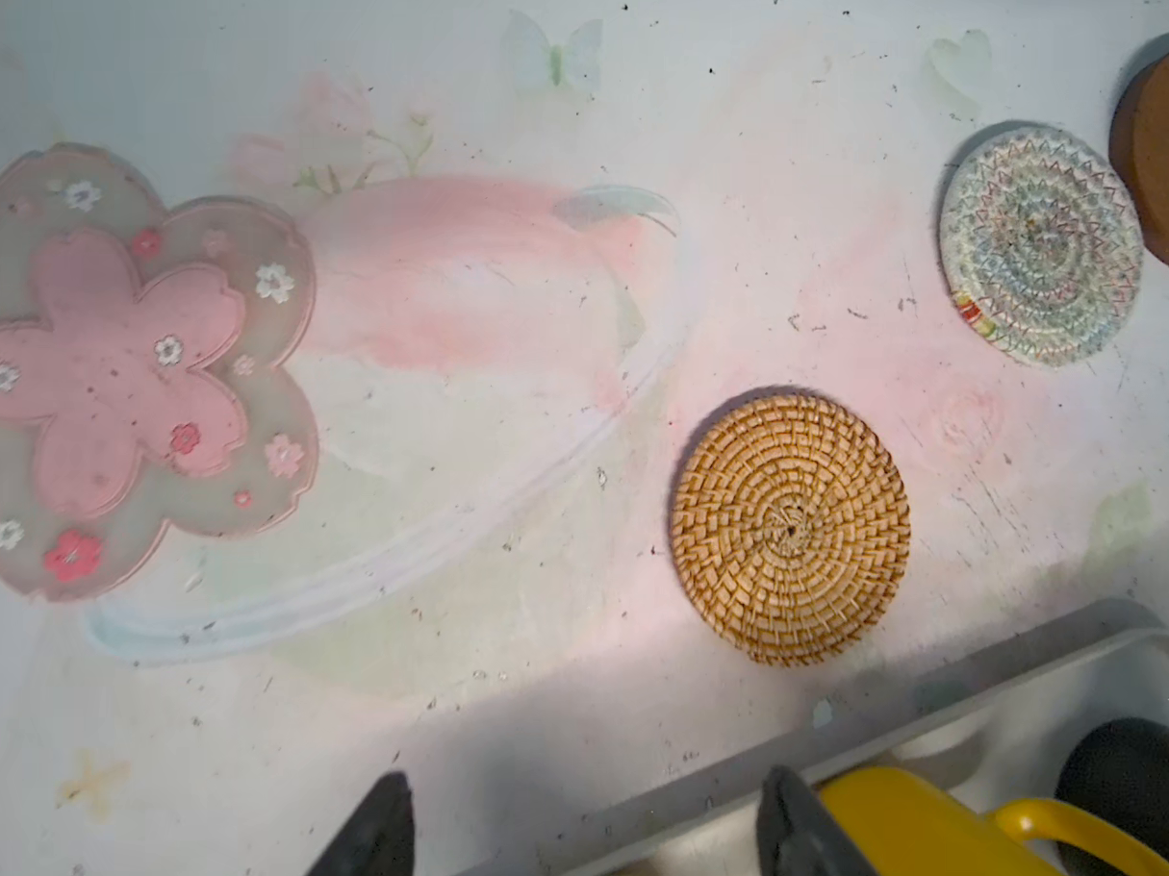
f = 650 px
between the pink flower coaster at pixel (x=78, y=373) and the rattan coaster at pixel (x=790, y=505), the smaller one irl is the rattan coaster.
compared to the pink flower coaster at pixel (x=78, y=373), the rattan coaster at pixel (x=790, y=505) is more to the right in this shot.
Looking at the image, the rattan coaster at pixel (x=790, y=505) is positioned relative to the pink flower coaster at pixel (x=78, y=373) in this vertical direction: down.
